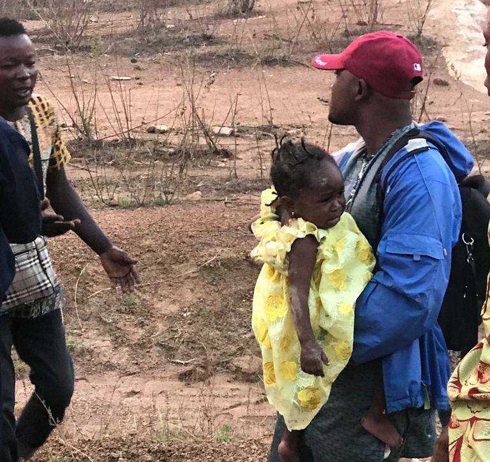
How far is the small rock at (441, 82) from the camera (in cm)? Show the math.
Endpoints: (432, 81), (449, 83)
Real span ≈ 23.9 cm
Span in the image = sqrt((449 - 432)^2 + (83 - 81)^2) = 17 px
Focal length ≈ 790 px
Distance from the camera = focal length * real span / span in the image = 790 * 23.9 / 17 = 1110.6 cm
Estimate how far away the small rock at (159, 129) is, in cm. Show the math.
Endpoints: (145, 129), (170, 129)
Real span ≈ 26.8 cm
Span in the image = 170 - 145 = 25 px
Distance from the camera = focal length * real span / span in the image = 790 * 26.8 / 25 = 846.9 cm
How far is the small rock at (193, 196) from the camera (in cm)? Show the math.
Endpoints: (185, 199), (202, 193)
Real span ≈ 15.2 cm
Span in the image = sqrt((202 - 185)^2 + (199 - 193)^2) = 18 px
Distance from the camera = focal length * real span / span in the image = 790 * 15.2 / 18 = 667.1 cm
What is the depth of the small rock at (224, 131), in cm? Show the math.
Endpoints: (211, 130), (234, 132)
Real span ≈ 25.8 cm
Span in the image = sqrt((234 - 211)^2 + (132 - 130)^2) = 23 px
Distance from the camera = focal length * real span / span in the image = 790 * 25.8 / 23 = 886.2 cm
